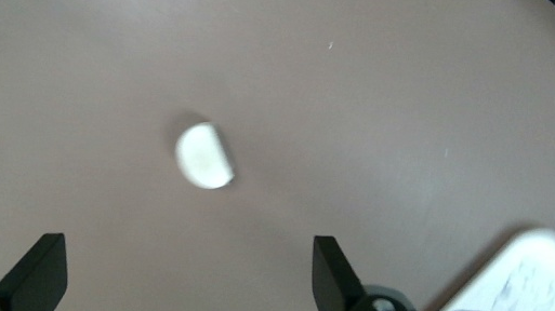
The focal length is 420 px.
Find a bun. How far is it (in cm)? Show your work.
Pixel: (206, 156)
Opposite edges: (188, 127), (217, 188)
Size in the image = sqrt((217 - 188)^2 + (188 - 127)^2) = 68 px
Actual size ≈ 6.5 cm
Distance = focal length * actual size / size in the image = 420 * 6.5 / 68 = 40.1 cm
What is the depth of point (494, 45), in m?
0.419
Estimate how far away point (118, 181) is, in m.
0.445
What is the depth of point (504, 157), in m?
0.429
